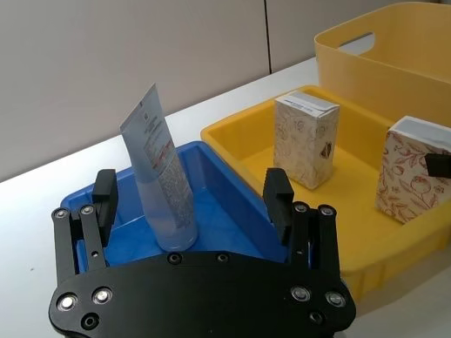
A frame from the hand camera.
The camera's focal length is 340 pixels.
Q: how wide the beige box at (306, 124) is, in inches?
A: 2.5 inches
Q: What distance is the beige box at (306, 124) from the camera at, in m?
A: 0.348 metres
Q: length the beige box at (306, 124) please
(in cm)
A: 9.9 centimetres
